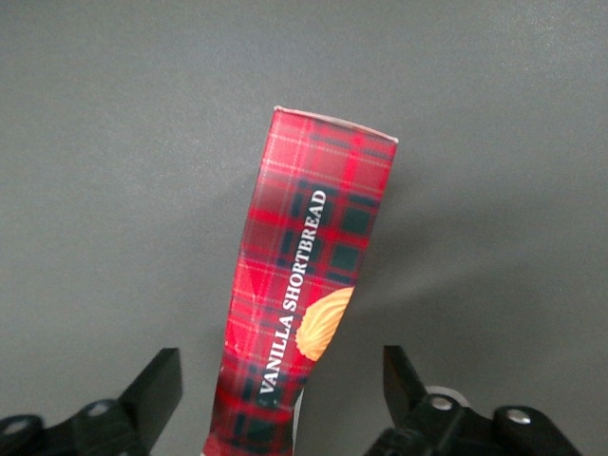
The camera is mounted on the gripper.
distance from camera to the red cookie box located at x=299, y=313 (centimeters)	12.2
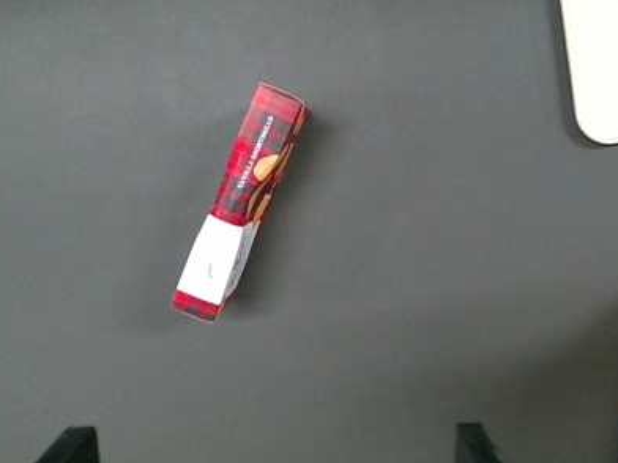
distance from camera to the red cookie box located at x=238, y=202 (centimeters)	52.4
